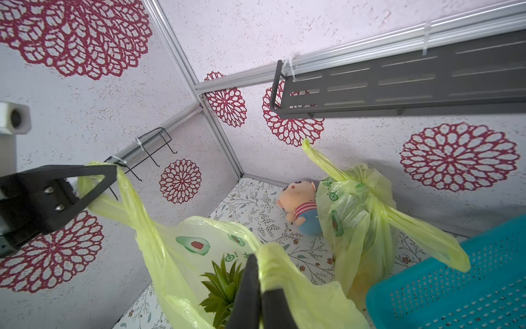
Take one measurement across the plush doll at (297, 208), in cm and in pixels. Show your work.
True span ≈ 14.4 cm
Endpoints: (294, 182), (301, 232)
Span in pixels = √((301 − 294)² + (232 − 182)²) = 50 px
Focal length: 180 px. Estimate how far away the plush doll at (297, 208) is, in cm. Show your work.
Distance = focal length × true span ÷ span in pixels = 180 × 14.4 ÷ 50 = 51.8 cm
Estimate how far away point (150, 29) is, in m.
0.604
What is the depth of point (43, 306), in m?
0.502
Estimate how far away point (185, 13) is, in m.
0.554
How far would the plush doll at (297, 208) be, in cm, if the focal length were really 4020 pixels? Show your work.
Distance = focal length × true span ÷ span in pixels = 4020 × 14.4 ÷ 50 = 1157.8 cm
